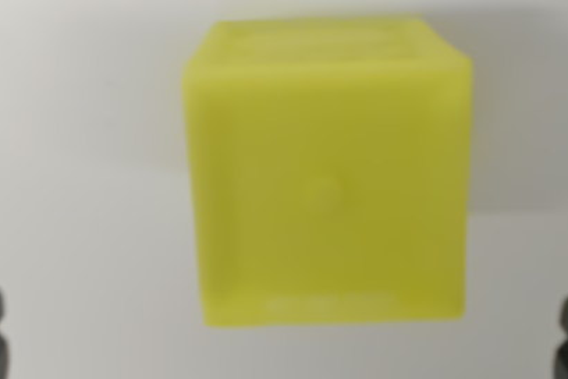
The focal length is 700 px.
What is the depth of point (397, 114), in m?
0.135
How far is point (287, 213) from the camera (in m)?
0.141
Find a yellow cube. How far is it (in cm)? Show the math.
Pixel: (327, 123)
Edges: (192, 175), (466, 166)
Span in pixels = √((466 − 192)² + (175 − 166)²) = 274 px
Physical span ≈ 5.4 cm
Distance = focal length × physical span ÷ span in pixels = 700 × 5.4 ÷ 274 = 13.8 cm
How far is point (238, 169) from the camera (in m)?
0.138
